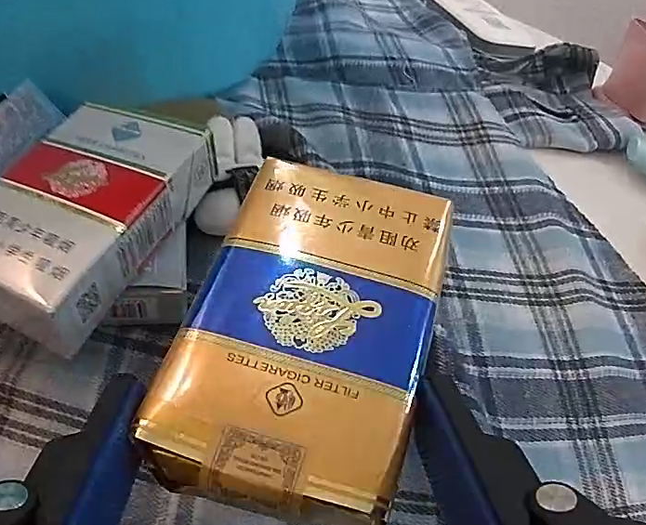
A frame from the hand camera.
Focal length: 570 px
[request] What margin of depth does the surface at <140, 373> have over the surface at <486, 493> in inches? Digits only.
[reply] 3.6
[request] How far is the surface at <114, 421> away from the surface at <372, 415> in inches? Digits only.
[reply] 1.9
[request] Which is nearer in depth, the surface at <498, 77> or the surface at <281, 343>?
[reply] surface at <281, 343>
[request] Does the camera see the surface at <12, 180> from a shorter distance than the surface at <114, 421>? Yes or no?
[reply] no
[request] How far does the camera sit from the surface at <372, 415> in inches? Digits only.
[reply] 4.2
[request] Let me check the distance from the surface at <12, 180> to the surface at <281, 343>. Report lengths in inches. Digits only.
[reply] 4.4
